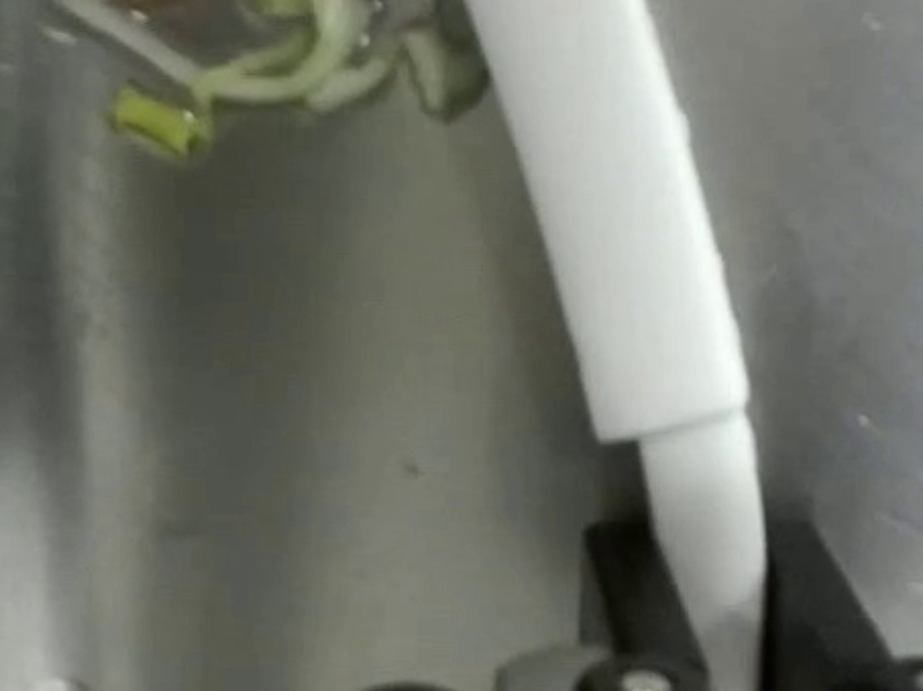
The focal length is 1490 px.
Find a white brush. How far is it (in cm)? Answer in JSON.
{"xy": [579, 90], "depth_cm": 15.7}
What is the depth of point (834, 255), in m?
0.164
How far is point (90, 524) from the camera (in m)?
0.187
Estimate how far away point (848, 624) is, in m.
0.142
